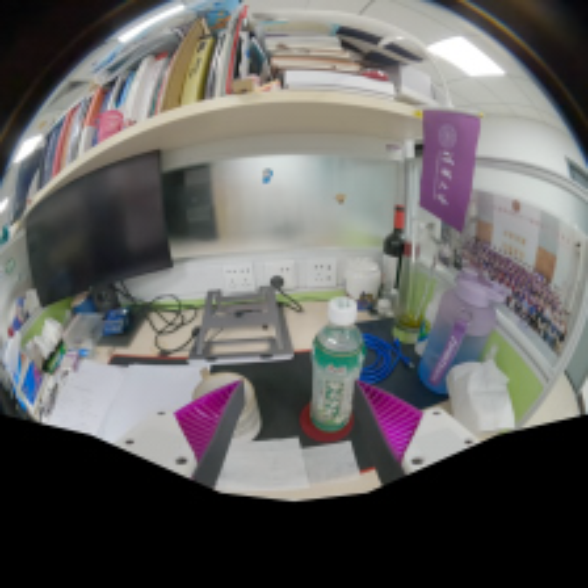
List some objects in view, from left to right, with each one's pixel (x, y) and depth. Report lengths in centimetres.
1. white paper sheet: [145, 389], 35.5 cm
2. white paper sheet: [255, 465], 25.0 cm
3. red round coaster: [313, 431], 30.5 cm
4. white paper sheet: [334, 460], 25.8 cm
5. green plastic bottle: [337, 347], 22.4 cm
6. coiled blue cable: [387, 355], 44.5 cm
7. dark wine bottle: [395, 242], 54.7 cm
8. purple pennant flag: [450, 140], 22.6 cm
9. purple blue water bottle: [465, 318], 25.5 cm

